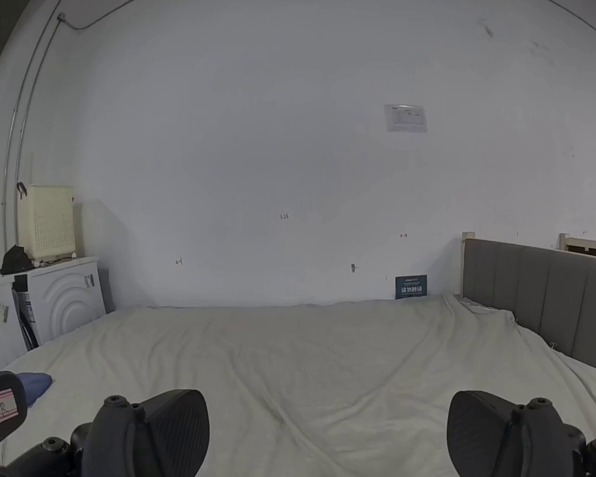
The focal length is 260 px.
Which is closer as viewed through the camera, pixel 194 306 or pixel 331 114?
pixel 331 114

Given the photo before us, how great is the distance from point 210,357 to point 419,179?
124.4cm

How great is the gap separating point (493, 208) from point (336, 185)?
898 mm

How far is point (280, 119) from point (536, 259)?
1.31 m

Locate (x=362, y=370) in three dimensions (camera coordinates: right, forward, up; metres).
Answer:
(0.166, 0.612, -0.345)

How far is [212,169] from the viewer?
138.9cm

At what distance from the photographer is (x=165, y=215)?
1.44m

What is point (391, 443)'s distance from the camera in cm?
35.4

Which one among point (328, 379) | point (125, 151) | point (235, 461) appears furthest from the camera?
point (125, 151)

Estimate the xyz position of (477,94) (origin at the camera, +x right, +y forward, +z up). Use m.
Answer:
(1.022, 1.171, 0.903)

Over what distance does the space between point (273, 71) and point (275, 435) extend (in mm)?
1619

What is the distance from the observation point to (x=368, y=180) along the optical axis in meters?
1.29

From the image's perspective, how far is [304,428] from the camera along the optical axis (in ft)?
1.40

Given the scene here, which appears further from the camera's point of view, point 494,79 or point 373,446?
point 494,79

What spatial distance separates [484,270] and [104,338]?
5.466 ft

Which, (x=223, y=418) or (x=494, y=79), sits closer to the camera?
(x=223, y=418)

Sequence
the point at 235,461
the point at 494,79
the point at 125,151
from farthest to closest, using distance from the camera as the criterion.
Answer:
the point at 125,151
the point at 494,79
the point at 235,461

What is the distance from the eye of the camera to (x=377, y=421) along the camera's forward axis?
0.42 m

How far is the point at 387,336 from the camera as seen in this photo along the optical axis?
0.80 metres

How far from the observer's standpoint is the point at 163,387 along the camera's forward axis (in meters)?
0.57

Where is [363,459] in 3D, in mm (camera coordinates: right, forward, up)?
(104, 329, -374)

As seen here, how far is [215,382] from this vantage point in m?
0.60

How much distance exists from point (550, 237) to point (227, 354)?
189.3cm
